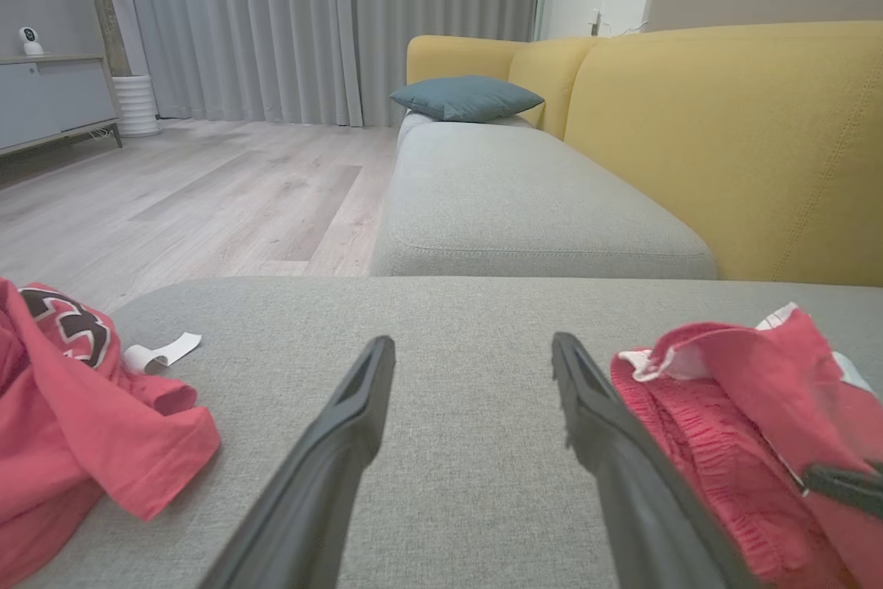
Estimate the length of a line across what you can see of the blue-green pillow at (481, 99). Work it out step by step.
Physical size ≈ 65.6 cm
Opposite edges: (391, 99), (543, 99)
Apparent size = 543 - 391 = 152 px
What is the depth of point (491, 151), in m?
0.998
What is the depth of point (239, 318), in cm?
34.0
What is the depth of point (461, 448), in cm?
23.0
